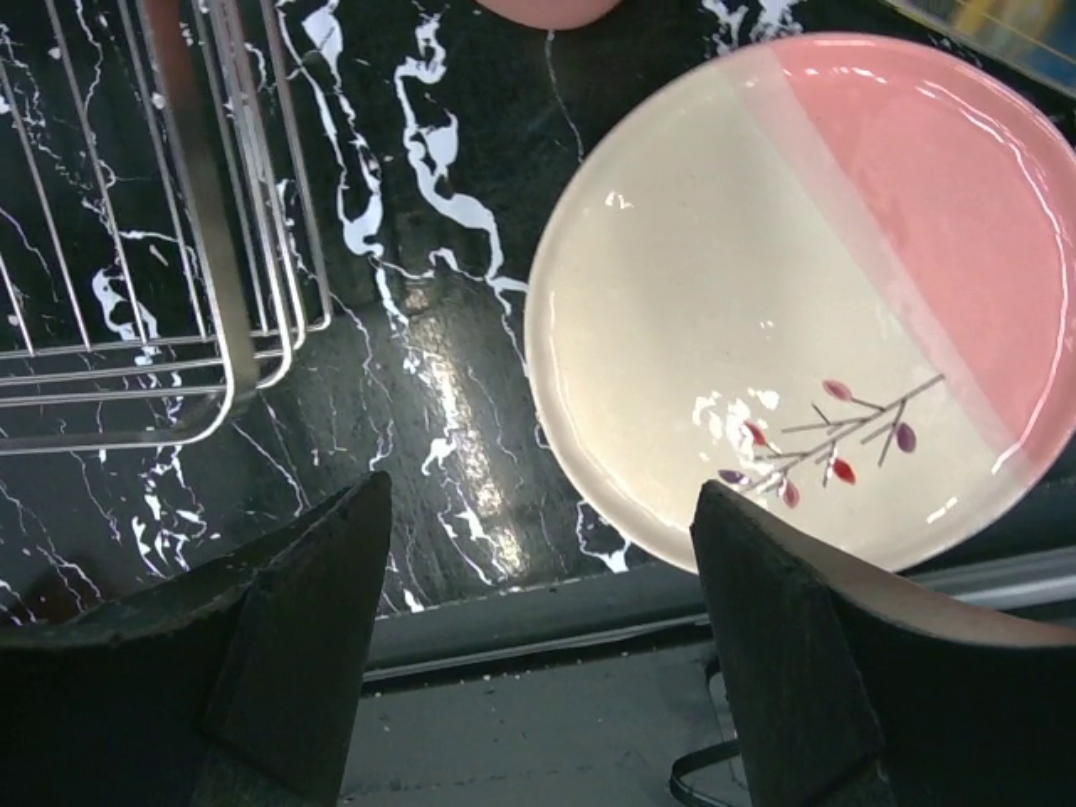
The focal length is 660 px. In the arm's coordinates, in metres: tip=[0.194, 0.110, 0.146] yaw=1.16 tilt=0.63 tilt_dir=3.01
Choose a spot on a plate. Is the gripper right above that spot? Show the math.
Plate: pixel (801, 298)
Where the gripper would land: (603, 374)
Error right in the image ≈ 0.076 m
Error up in the image ≈ 0.032 m
Image right, in the arm's axes = (cos(yaw), sin(yaw)) = (cos(1.16), sin(1.16)) = (0.399, 0.917)
Image up, in the arm's axes = (-sin(yaw), cos(yaw)) = (-0.917, 0.399)
Move = error right × image right + error up × image up = 0.076 × (0.399, 0.917) + 0.032 × (-0.917, 0.399) = (0.001, 0.082) m
New position = tip + move = (0.194, 0.110) + (0.001, 0.082) = (0.195, 0.192) m
Length of the move = √(0.001² + 0.082²) = 0.082 m
Lined up (within 0.02 m)? 0.082 ≥ 0.02, so no
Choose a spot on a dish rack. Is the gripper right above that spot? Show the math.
Dish rack: pixel (165, 290)
Where the gripper would land: (603, 374)
Error right in the image ≈ -0.201 m
Error up in the image ≈ 0.034 m
Image right, in the arm's axes = (cos(yaw), sin(yaw)) = (cos(1.16), sin(1.16)) = (0.399, 0.917)
Image up, in the arm's axes = (-sin(yaw), cos(yaw)) = (-0.917, 0.399)
Move = error right × image right + error up × image up = -0.201 × (0.399, 0.917) + 0.034 × (-0.917, 0.399) = (-0.111, -0.171) m
New position = tip + move = (0.194, 0.110) + (-0.111, -0.171) = (0.083, -0.061) m
Length of the move = √((-0.111)² + (-0.171)²) = 0.204 m
Lined up (within 0.02 m)? 0.204 ≥ 0.02, so no
